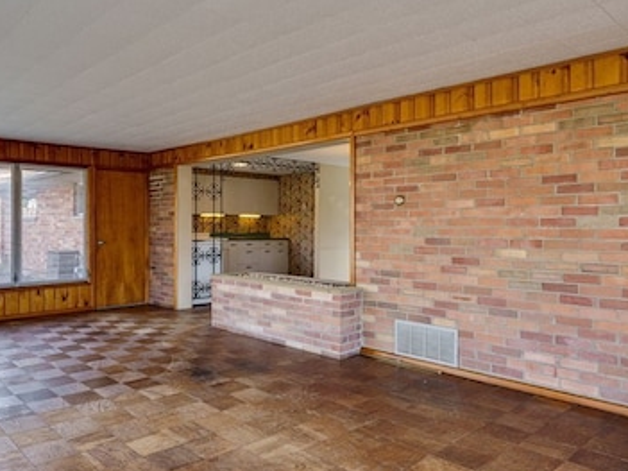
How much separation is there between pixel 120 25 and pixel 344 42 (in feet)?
4.60

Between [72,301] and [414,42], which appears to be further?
[72,301]

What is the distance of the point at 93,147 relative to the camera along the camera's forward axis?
7.12m

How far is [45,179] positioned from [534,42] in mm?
6233

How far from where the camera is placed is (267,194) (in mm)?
10670

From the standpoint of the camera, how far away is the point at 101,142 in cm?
673

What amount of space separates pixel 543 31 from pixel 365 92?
1.57m

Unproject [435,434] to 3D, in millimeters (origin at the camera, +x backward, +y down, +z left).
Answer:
(-3287, 1197, -704)

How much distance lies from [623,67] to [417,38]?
1.46 meters

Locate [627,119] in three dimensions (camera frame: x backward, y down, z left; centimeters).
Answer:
(-380, -79, -206)

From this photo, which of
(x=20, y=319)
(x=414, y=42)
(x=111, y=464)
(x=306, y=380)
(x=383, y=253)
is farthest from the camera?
(x=20, y=319)

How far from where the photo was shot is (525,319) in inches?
167

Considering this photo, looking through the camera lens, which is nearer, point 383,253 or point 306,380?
point 306,380

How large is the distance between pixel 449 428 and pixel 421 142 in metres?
2.47

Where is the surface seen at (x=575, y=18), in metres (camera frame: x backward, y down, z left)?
(-3.14, -1.24, -1.45)

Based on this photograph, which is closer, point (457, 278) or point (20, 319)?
point (457, 278)

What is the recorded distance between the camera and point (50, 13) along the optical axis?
102 inches

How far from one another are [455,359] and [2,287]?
5583 millimetres

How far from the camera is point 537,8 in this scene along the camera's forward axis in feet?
9.69

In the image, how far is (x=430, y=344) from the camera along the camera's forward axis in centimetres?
471

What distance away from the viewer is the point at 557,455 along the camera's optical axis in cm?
311

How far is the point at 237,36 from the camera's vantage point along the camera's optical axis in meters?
3.12

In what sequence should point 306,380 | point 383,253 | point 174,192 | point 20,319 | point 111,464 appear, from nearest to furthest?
point 111,464 < point 306,380 < point 383,253 < point 20,319 < point 174,192
